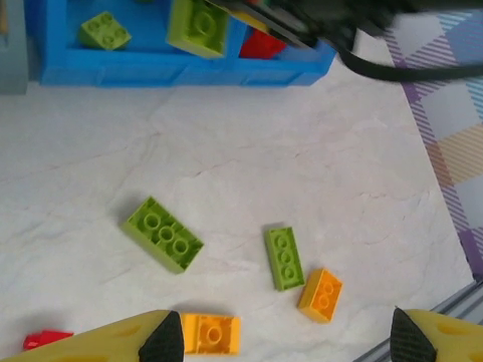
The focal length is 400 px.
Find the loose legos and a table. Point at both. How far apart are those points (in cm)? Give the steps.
Loose legos: pixel (164, 233), depth ≈ 33.5 cm
Table: pixel (270, 140), depth ≈ 46.4 cm
Gap across the image ≈ 12.6 cm
Depth gap = 46.4 − 33.5 = 12.9 cm
Straight-line distance = √(gap across the image² + depth gap²) = √(12.6² + 12.9²) = 18.0 cm
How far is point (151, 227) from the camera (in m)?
0.327
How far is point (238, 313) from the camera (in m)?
0.369
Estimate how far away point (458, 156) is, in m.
0.721
